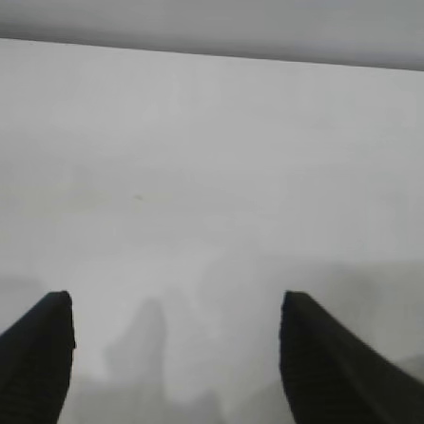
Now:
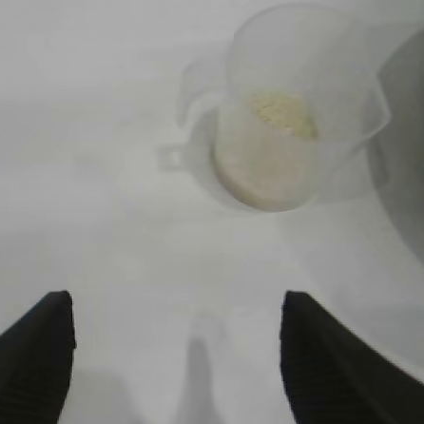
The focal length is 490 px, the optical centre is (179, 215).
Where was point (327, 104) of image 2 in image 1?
out of view
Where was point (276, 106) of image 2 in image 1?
out of view
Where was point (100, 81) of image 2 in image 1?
out of view
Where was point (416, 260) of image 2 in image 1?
out of view
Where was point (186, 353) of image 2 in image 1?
out of view
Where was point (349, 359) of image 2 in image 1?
on the gripper
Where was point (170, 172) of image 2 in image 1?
out of view
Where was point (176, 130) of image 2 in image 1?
out of view
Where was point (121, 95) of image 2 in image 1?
out of view
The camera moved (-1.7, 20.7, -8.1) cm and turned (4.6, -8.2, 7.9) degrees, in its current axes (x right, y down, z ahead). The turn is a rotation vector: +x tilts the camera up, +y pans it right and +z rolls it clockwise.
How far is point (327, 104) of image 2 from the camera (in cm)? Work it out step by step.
Match in image 1: out of view, so can't triangulate
Depth ~ 25.5 cm
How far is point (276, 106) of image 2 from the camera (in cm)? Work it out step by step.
Match in image 1: out of view, so can't triangulate
Depth ~ 25.7 cm
